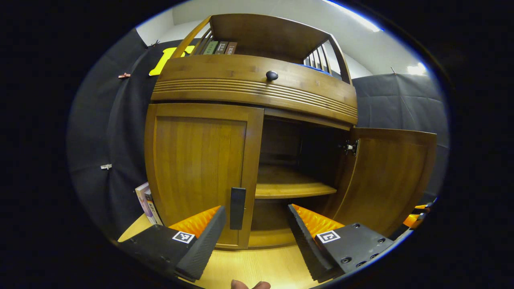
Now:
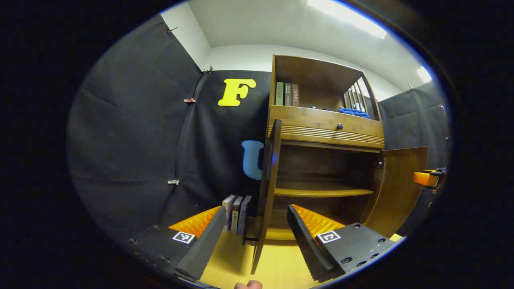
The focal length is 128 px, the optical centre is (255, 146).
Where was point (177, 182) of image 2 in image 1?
[110, 166]
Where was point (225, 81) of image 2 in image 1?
[164, 51]
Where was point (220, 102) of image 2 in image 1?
[151, 73]
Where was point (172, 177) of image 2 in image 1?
[105, 161]
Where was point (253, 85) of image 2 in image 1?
[190, 50]
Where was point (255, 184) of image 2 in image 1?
hidden
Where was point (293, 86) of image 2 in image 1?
[230, 43]
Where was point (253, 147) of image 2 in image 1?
hidden
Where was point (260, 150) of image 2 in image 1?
hidden
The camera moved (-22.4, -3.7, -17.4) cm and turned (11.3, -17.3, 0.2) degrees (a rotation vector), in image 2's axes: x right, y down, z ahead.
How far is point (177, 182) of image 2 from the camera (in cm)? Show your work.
Match in image 1: (110, 166)
Lens distortion: too large to triangulate
Depth by eye ≈ 80.2 cm
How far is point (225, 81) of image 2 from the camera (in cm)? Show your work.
Match in image 1: (164, 51)
Lens distortion: too large to triangulate
Depth by eye ≈ 102.9 cm
